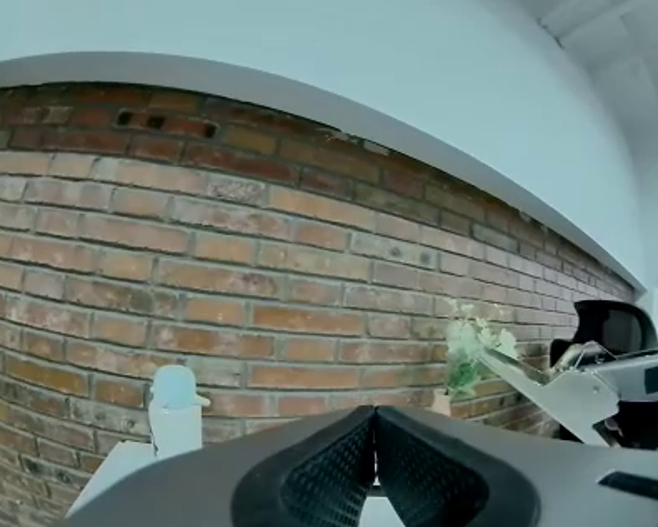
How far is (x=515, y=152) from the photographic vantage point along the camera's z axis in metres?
0.55

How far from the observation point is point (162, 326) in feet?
1.37

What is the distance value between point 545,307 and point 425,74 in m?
0.89

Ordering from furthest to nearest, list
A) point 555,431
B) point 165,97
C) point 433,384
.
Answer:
point 555,431, point 433,384, point 165,97

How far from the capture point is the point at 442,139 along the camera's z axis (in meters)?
0.47

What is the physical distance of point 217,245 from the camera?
1.517 ft

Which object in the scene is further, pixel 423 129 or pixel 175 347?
pixel 423 129

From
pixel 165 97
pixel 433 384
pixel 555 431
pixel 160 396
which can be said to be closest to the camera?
pixel 160 396

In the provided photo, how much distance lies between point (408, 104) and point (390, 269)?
0.35 meters

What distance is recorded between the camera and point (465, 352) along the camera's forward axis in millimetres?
452

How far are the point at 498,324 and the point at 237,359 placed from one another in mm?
718

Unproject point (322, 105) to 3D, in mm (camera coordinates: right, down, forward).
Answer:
(-20, -299, 445)

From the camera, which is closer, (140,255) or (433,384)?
(140,255)

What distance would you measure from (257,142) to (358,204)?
0.25 m

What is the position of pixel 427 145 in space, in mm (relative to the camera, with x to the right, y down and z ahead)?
(207, -262, 500)

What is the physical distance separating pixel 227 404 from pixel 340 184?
503mm

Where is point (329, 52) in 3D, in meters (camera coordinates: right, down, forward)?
(-0.013, -0.399, 0.409)

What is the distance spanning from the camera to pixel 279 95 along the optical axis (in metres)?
0.43

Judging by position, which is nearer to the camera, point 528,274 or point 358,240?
point 358,240

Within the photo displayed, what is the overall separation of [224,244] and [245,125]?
25.3 centimetres

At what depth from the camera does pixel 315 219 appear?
1.709ft

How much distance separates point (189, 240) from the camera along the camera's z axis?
1.473 ft

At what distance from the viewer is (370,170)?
22.41 inches
